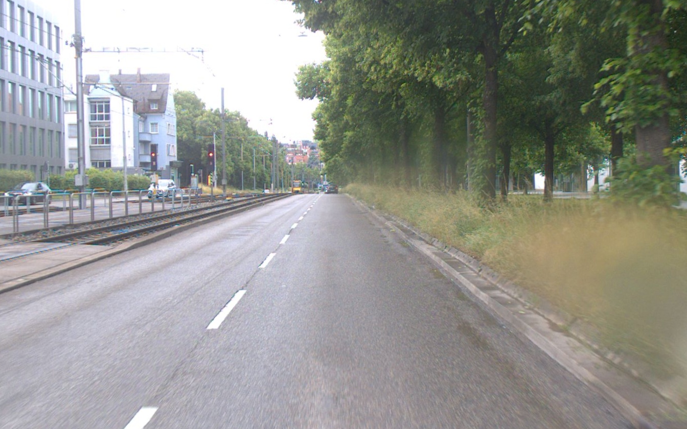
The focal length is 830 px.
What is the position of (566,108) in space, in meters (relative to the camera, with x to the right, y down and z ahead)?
(6.92, -3.15, 25.46)

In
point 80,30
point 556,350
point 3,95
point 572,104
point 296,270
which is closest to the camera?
point 556,350

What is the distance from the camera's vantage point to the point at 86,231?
1034 inches

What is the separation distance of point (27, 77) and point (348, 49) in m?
58.2

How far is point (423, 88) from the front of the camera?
28.0m

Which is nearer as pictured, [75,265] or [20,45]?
[75,265]

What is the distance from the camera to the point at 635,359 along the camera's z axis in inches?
225

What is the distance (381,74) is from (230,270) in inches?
572

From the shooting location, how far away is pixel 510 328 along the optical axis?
8490 mm

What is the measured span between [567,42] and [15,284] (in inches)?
630

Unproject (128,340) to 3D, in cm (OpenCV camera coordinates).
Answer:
(-200, 111, 774)

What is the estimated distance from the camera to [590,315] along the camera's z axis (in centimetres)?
642

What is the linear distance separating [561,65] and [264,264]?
1366 centimetres

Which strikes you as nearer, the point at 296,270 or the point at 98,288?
the point at 98,288

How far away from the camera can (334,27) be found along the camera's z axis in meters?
17.1

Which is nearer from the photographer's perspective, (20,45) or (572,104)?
(572,104)

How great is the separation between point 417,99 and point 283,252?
42.3 feet

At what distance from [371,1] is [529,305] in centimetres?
1300

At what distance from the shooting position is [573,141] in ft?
145

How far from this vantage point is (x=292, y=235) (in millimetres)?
23496

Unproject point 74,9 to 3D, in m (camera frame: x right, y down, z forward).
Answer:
(-12.87, -9.36, 39.30)

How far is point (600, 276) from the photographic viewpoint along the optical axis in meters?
6.98

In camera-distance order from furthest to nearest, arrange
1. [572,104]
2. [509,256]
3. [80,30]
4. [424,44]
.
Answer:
[80,30] → [572,104] → [424,44] → [509,256]
